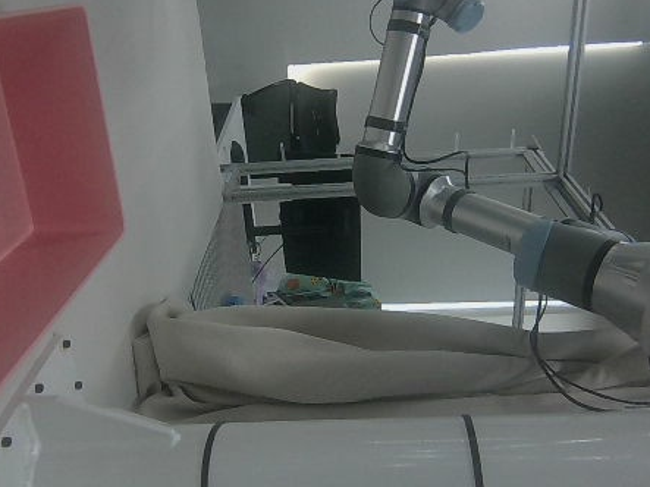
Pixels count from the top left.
Range to the surface at (214, 232), in inches? Just the number.

68.0

Which is the far one, the surface at (77, 22) or the surface at (137, 225)?

surface at (137, 225)

At what distance from the camera does the surface at (85, 465) appear, in inches? Just the number.

26.2

How far is the surface at (625, 451) from where the picture was taken, in inches? Just the number.

25.4

Work out whether the surface at (44, 21) or the surface at (295, 385) is the more distant one.

surface at (295, 385)

Work out how far the surface at (295, 385) is from the surface at (137, 225). (Unit: inches) Just the number.

14.4

